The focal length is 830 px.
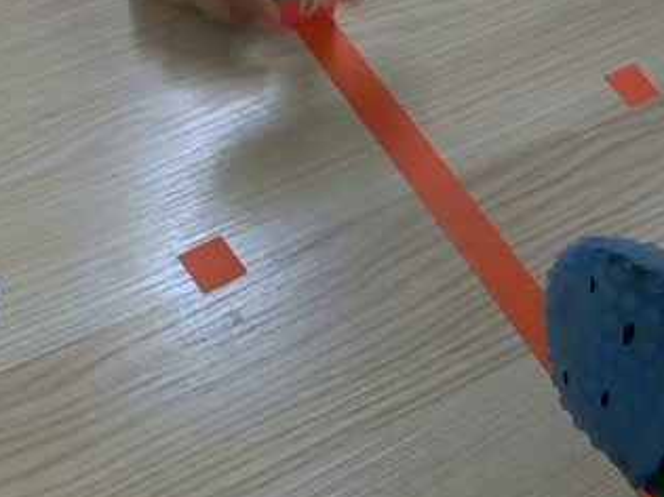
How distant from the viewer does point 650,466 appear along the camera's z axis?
105mm

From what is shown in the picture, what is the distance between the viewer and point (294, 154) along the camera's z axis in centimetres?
35.1

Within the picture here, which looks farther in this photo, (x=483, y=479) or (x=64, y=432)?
(x=483, y=479)

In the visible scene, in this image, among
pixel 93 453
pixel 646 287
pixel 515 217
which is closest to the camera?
pixel 646 287

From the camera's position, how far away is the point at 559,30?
410mm

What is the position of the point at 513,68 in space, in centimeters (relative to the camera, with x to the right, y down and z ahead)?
(8.1, -8.3, 39.4)

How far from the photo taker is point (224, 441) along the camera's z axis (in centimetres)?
29.0

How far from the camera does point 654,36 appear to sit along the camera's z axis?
418 millimetres

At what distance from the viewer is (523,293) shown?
1.111ft

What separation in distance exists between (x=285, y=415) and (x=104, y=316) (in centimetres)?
7.6

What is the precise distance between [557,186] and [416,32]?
0.097 m

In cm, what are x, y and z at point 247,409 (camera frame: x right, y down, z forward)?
(-3.1, 5.8, 29.7)

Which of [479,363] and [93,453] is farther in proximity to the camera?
[479,363]

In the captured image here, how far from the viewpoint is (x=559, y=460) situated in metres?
0.309

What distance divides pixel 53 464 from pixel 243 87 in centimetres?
17.9

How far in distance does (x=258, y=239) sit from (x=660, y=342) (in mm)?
239

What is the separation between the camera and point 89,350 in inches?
11.65

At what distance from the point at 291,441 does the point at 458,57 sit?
19.7 cm

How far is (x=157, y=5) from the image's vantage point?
0.378 metres

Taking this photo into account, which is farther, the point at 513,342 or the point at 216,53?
the point at 216,53

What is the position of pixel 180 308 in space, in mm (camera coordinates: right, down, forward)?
(-58, 23, 310)

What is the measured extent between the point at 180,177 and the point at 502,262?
0.134 meters

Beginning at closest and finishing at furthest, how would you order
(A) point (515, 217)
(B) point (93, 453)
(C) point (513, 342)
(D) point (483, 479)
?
(B) point (93, 453) → (D) point (483, 479) → (C) point (513, 342) → (A) point (515, 217)
